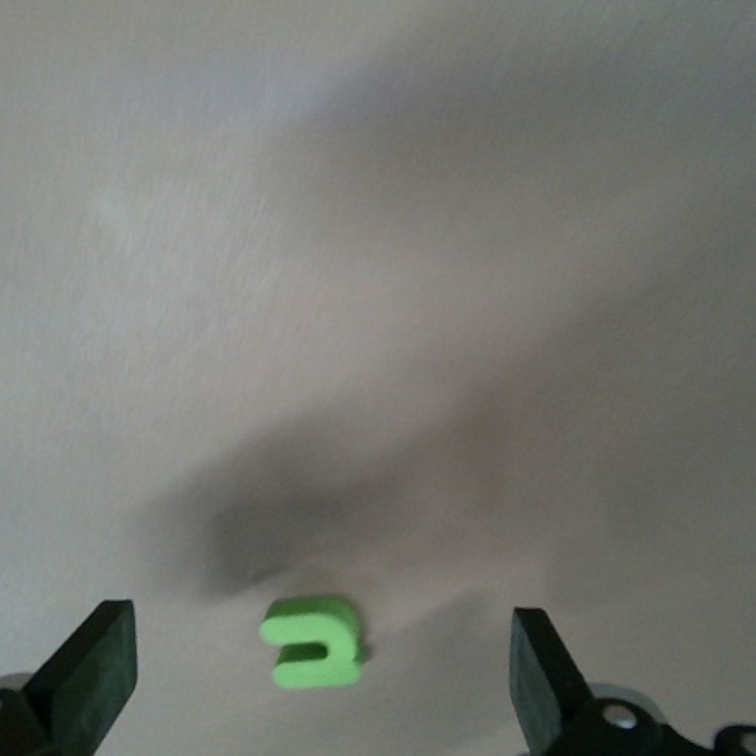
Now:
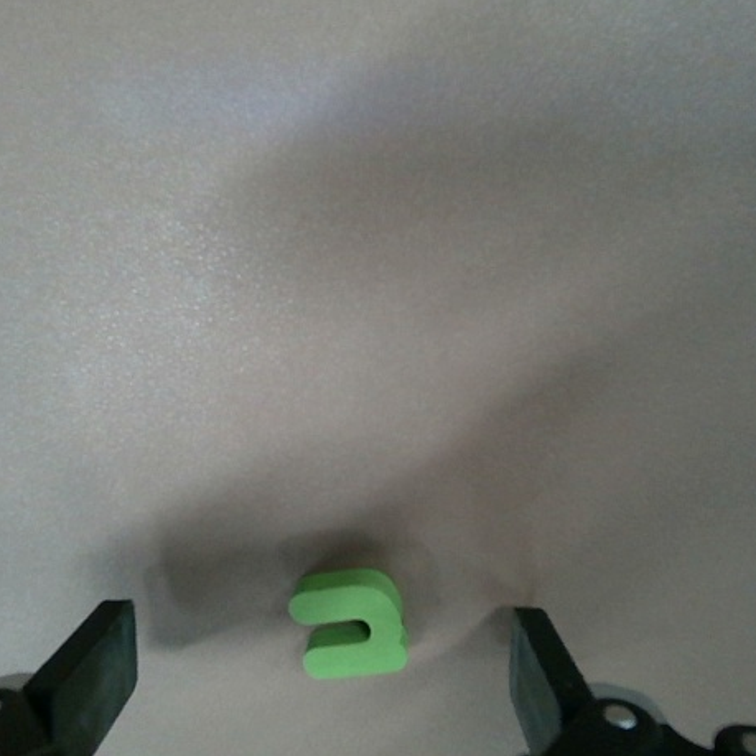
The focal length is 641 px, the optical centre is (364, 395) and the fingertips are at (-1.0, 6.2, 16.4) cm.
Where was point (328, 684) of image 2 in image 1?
[295, 691]
